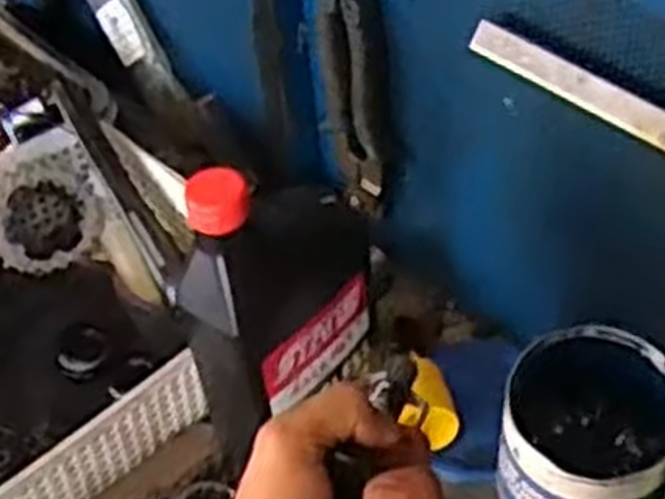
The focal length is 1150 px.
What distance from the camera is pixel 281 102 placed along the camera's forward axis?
79.3 centimetres

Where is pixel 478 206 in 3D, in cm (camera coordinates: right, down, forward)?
(9.5, -2.8, 73.8)

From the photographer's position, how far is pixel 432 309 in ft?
2.636

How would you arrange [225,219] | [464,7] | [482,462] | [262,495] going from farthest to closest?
[482,462] → [464,7] → [225,219] → [262,495]

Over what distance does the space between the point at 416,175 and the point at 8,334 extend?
304 mm

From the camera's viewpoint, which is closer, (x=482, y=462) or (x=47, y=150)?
(x=482, y=462)

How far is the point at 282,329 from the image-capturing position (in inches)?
24.33

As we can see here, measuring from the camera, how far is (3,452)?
2.429ft

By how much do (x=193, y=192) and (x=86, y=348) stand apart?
28.2 centimetres

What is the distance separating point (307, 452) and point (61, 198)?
0.466 meters

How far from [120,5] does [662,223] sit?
48.3 centimetres

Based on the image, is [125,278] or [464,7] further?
[125,278]

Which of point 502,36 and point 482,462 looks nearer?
point 502,36

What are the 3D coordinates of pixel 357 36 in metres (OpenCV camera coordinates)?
(0.015, -0.129, 0.694)

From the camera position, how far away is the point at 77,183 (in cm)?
87.2

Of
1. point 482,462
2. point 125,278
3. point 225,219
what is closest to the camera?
point 225,219

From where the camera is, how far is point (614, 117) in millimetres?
559

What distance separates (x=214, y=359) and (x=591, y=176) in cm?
23.4

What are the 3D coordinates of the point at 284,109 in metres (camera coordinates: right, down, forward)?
(-0.033, -0.097, 0.795)

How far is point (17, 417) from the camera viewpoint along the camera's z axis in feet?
2.495

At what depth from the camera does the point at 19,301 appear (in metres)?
0.836

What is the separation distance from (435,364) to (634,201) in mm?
195

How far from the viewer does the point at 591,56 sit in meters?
0.574
